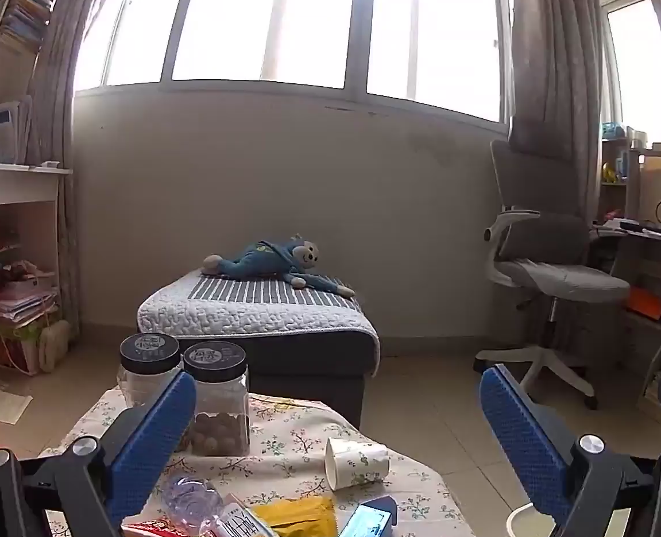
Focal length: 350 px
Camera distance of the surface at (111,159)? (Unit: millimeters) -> roughly 1186 millimeters
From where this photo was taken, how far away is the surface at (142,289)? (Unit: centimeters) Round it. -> roughly 131 centimeters
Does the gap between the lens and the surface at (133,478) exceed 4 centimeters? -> yes
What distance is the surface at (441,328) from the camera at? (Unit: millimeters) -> roughly 1551 millimeters
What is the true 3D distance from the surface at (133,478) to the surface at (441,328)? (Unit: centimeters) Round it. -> roughly 160 centimeters
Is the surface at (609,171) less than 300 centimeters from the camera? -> yes
